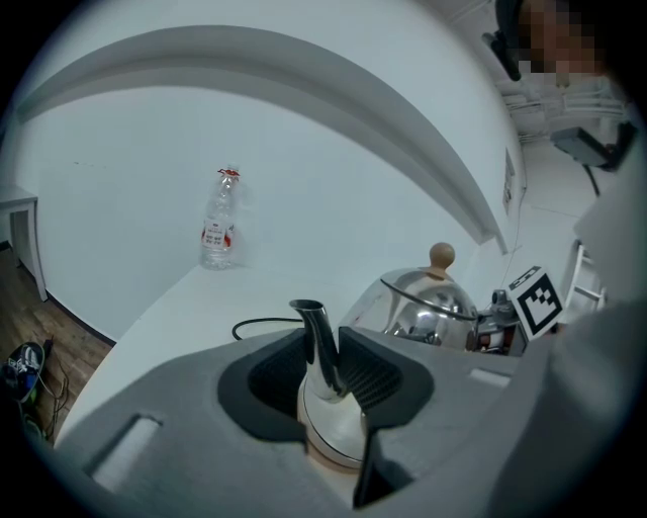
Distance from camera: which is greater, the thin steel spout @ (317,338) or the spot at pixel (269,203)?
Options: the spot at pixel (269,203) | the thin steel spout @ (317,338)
the spot at pixel (269,203)

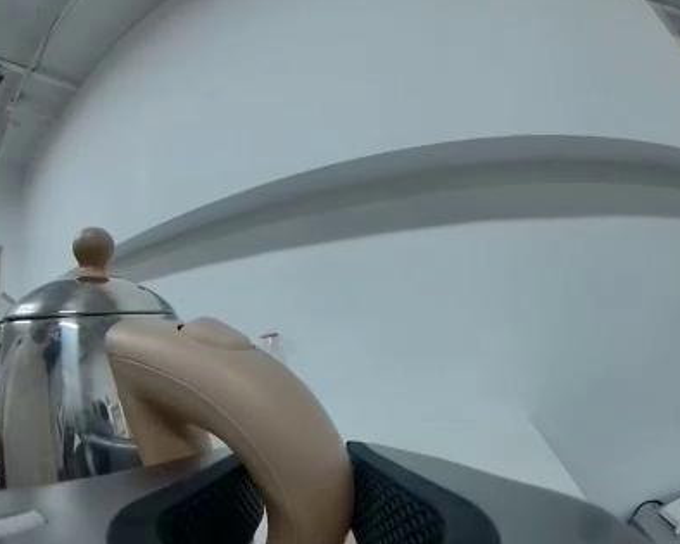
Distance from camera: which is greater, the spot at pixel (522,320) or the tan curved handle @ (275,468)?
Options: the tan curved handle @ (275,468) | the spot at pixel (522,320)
the spot at pixel (522,320)

